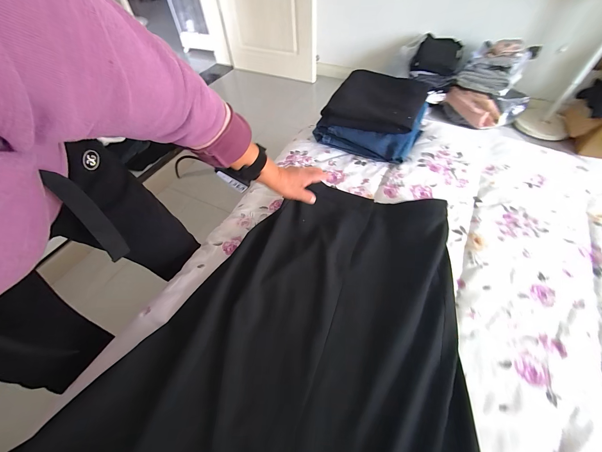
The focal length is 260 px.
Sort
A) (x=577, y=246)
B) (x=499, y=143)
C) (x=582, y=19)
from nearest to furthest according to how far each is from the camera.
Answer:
(x=577, y=246)
(x=499, y=143)
(x=582, y=19)

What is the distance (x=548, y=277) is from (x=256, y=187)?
2.264 feet

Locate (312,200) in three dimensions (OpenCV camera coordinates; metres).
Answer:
(0.025, -0.055, 0.568)

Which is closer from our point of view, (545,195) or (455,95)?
(545,195)

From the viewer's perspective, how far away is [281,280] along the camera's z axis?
547 mm

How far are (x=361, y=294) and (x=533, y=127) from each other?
188.3 centimetres

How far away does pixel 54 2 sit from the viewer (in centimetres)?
14.9

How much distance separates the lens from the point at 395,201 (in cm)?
65.6

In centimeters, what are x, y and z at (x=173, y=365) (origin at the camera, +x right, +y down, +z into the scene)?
(-22.5, 24.7, 46.1)

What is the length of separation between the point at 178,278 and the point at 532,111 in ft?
7.255

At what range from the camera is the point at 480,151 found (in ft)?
2.518

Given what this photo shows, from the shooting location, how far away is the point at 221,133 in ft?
1.188

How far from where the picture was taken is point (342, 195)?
25.75 inches

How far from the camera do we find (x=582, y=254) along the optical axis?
55.5 centimetres

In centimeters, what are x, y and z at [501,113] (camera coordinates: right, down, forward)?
(115.1, -64.0, 149.1)

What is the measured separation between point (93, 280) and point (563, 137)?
8.287 feet

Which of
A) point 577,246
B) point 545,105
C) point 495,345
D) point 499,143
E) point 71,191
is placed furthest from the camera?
point 545,105

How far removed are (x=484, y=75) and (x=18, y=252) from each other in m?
1.996

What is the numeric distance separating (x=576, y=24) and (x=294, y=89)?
1.714m

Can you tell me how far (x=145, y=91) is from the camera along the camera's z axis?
0.769 ft

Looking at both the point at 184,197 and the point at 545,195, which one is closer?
the point at 545,195

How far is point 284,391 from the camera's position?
45.4cm

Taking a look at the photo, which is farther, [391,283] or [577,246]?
[577,246]
